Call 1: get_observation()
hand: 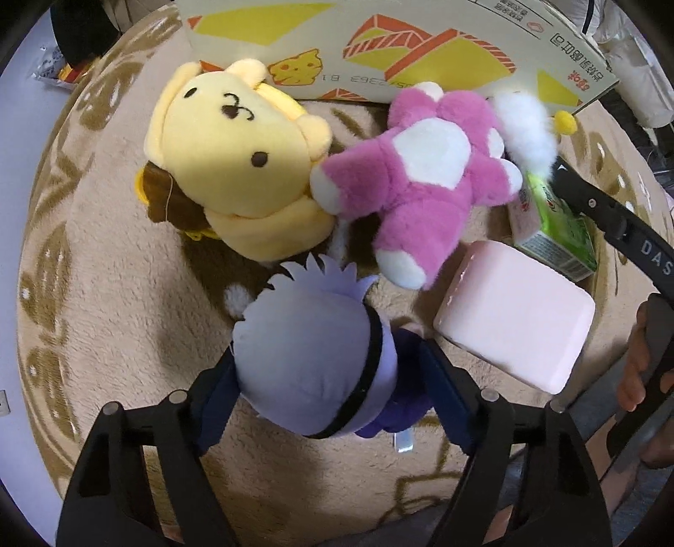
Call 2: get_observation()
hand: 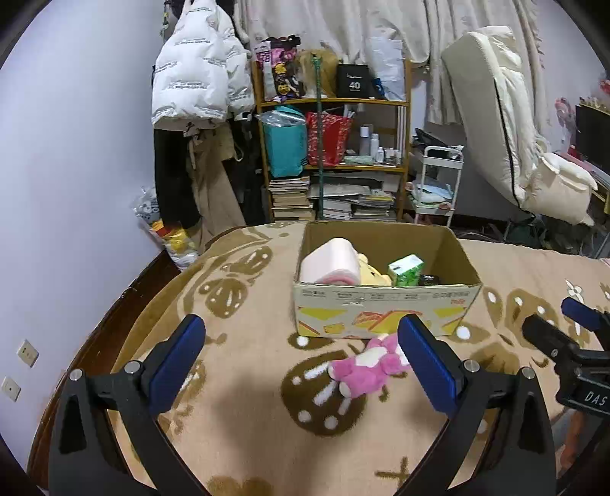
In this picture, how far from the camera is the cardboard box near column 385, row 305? around 10.3 in
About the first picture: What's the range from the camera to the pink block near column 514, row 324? around 3.5 in
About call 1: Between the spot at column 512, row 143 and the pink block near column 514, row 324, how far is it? around 3.9 in
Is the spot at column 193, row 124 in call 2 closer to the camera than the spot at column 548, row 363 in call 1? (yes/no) no
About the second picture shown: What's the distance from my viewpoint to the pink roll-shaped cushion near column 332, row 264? around 9.8 in
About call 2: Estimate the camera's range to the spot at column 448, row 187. around 38.8 in
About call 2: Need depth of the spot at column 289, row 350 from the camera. around 12.1 in
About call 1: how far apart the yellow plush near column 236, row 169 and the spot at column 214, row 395 around 3.2 in
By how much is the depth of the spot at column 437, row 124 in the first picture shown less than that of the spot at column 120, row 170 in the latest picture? 27.5 in
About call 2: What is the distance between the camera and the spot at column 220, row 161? around 39.1 in
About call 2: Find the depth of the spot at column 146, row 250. around 40.9 in
